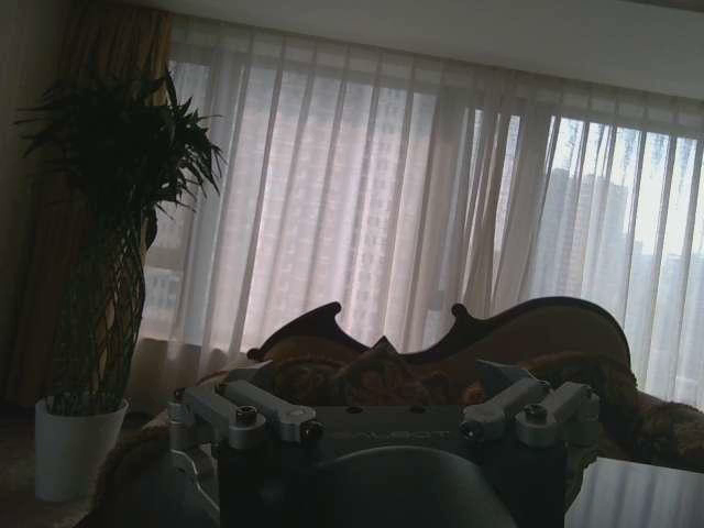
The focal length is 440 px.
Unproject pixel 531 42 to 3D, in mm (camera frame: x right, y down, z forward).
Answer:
(845, -1075, 2048)

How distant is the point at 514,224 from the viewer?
2.543 m

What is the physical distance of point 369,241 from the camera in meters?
2.503

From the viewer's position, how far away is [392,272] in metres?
2.503

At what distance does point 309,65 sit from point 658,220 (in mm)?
2246

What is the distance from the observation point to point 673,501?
1.858 ft

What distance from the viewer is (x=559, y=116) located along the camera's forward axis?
2561mm

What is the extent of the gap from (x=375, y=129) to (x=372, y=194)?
0.378 metres

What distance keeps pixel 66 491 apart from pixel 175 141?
1.412m

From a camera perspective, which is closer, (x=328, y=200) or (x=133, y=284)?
(x=133, y=284)

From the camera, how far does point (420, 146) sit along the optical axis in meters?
2.515

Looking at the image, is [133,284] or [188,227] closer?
[133,284]

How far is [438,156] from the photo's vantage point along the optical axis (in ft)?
8.256

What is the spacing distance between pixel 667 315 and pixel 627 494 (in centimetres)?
246.7

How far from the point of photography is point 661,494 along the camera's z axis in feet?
1.902

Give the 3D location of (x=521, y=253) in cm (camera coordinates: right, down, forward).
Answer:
(98.6, -8.7, 254.3)

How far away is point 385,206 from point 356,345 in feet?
3.122

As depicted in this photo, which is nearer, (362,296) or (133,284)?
(133,284)

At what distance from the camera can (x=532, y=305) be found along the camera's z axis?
1.899 meters

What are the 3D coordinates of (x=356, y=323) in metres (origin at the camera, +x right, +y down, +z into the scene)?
(0.016, 0.320, 2.498)

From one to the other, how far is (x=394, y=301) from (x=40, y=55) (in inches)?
88.36
